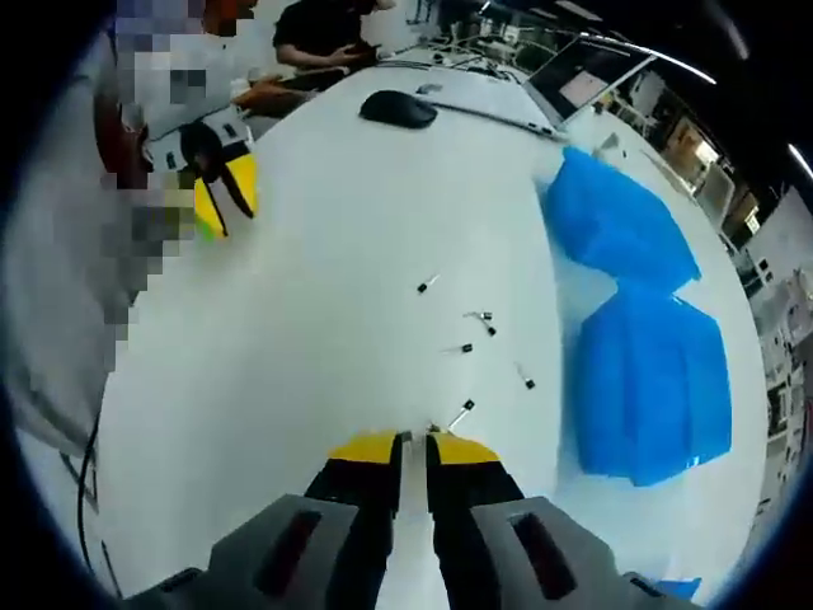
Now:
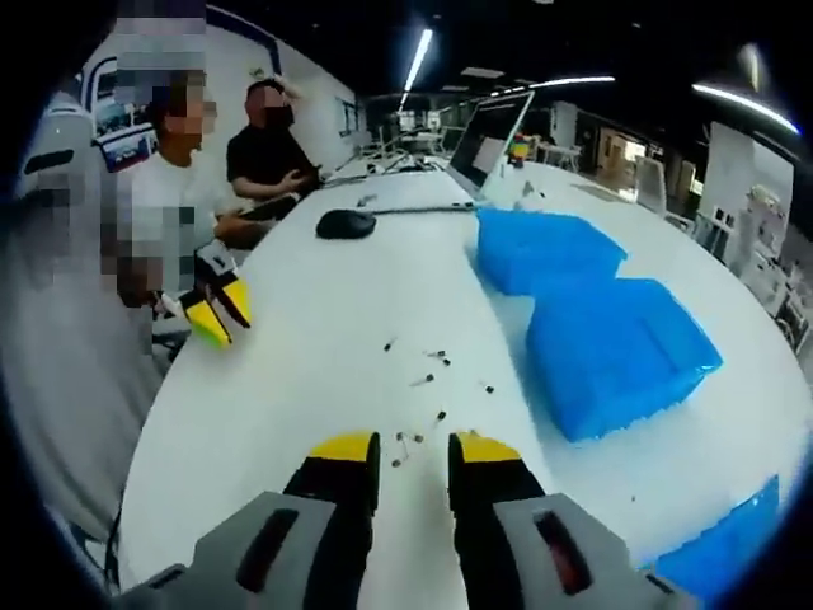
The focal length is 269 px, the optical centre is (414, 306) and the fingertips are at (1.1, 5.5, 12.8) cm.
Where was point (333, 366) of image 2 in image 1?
[347, 298]
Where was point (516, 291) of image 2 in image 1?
[590, 263]
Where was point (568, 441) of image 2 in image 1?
[582, 470]
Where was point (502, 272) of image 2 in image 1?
[576, 232]
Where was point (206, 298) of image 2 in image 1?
[203, 175]
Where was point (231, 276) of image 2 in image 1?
[242, 149]
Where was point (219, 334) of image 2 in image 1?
[212, 224]
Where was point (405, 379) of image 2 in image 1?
[437, 341]
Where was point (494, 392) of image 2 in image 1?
[534, 388]
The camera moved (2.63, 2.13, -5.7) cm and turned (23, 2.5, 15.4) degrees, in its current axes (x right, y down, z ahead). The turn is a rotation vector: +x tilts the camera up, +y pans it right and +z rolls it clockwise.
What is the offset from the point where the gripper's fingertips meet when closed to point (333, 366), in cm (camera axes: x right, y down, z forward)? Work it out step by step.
In image 1: (347, 298)
Lens distortion: small
With the camera's turn undone = (347, 298) rotated by (-23, -2.5, -15.4) degrees = (344, 433)
Disparity in y = 433 - 366 = 67 px
Pixels from centre = 433 - 306 = 127 px
Depth = (focal length × move down - pixels from centre × move ahead) / disparity = (269 × 2.13 - 127 × (-5.7)) / 67 = (572.97 - (-723.9)) / 67 = 1296.87 / 67 = 19.4 cm
Right of the camera ≈ -6.2 cm
Down from the camera ≈ 4.5 cm
From the fingertips = (right, down, depth) - fingertips = (-6.2, 4.5, 19.4) - (1.1, 5.5, 12.8) = (-7.3, -1.0, 6.6) cm
Between the fingers? no
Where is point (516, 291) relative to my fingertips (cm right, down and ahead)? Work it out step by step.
In image 1: (590, 263)
Lens distortion: too large to triangulate
Estimated depth ≈ 26.3 cm
Right of the camera ≈ 10.5 cm
Down from the camera ≈ -1.6 cm
From the fingertips = (right, down, depth) - fingertips = (10.5, -1.6, 26.3) - (1.1, 5.5, 12.8) = (9.4, -7.1, 13.5) cm
Between the fingers? no
